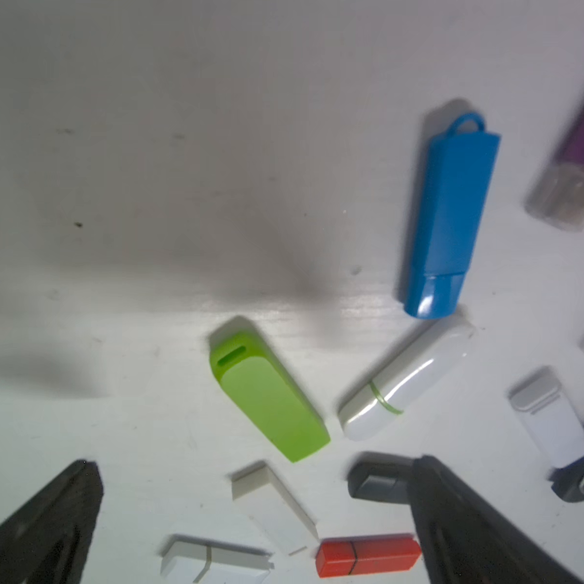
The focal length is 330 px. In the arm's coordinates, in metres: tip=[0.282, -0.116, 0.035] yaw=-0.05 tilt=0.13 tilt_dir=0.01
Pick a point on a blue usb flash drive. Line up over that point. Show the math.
Blue usb flash drive: pixel (462, 155)
Going straight down, the gripper lands at: (251, 417)
Error right in the image ≈ 0.053 m
Error up in the image ≈ 0.079 m
Image right, in the arm's axes = (cos(yaw), sin(yaw)) = (cos(-0.05), sin(-0.05)) = (0.999, -0.050)
Image up, in the arm's axes = (-sin(yaw), cos(yaw)) = (0.050, 0.999)
Move = error right × image right + error up × image up = 0.053 × (0.999, -0.050) + 0.079 × (0.050, 0.999) = (0.057, 0.076) m
Target = tip + move = (0.282, -0.116) + (0.057, 0.076) = (0.339, -0.040) m
Length of the move = √(0.057² + 0.076²) = 0.095 m
Lined up already (within 0.02 m)? 0.095 ≥ 0.02, so no
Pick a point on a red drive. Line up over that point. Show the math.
Red drive: pixel (390, 554)
Going straight down, the gripper lands at: (251, 417)
Error right in the image ≈ 0.074 m
Error up in the image ≈ -0.108 m
Image right, in the arm's axes = (cos(yaw), sin(yaw)) = (cos(-0.05), sin(-0.05)) = (0.999, -0.050)
Image up, in the arm's axes = (-sin(yaw), cos(yaw)) = (0.050, 0.999)
Move = error right × image right + error up × image up = 0.074 × (0.999, -0.050) + (-0.108) × (0.050, 0.999) = (0.069, -0.112) m
Target = tip + move = (0.282, -0.116) + (0.069, -0.112) = (0.351, -0.228) m
Length of the move = √(0.069² + (-0.112)²) = 0.132 m
Lined up already (within 0.02 m)? 0.132 ≥ 0.02, so no
